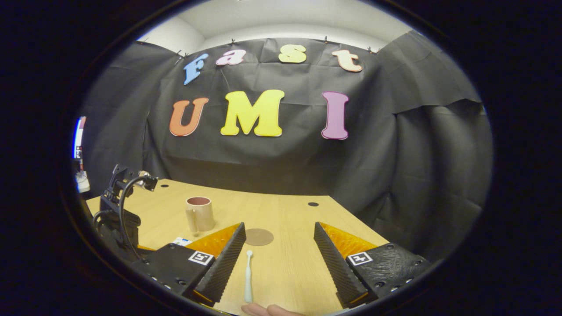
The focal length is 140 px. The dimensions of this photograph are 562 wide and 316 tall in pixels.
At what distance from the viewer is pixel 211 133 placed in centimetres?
73.3

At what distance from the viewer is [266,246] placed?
306mm

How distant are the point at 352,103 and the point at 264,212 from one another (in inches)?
31.18

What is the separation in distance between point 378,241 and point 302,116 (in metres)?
0.71

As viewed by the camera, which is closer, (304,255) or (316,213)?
(304,255)

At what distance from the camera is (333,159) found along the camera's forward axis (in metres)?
0.73

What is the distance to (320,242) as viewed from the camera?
11.5cm

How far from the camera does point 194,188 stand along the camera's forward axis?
0.72m

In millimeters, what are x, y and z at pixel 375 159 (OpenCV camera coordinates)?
(532, -18, 690)

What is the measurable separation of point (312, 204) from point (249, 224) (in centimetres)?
33.2

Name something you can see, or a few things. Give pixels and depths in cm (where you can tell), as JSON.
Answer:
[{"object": "toothbrush", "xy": [248, 276]}, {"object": "mug", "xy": [200, 214], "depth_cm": 31.9}]

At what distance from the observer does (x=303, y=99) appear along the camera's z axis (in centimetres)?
70.4

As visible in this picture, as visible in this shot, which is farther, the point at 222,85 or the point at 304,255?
the point at 222,85

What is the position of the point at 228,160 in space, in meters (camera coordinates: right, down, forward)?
(-0.305, -0.009, 0.741)

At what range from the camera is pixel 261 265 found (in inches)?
8.92

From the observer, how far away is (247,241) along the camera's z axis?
32.0 centimetres

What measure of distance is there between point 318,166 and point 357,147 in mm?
257
